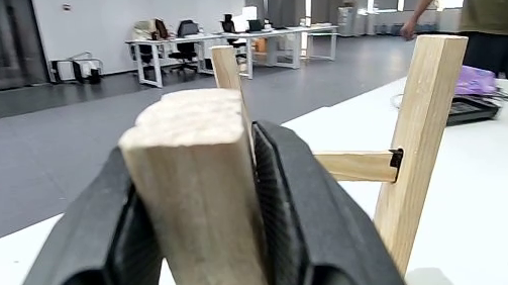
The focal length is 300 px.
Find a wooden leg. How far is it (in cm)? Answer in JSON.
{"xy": [190, 167], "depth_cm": 6.3}
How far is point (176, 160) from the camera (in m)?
0.062
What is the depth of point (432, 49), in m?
0.191
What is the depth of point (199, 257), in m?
0.071
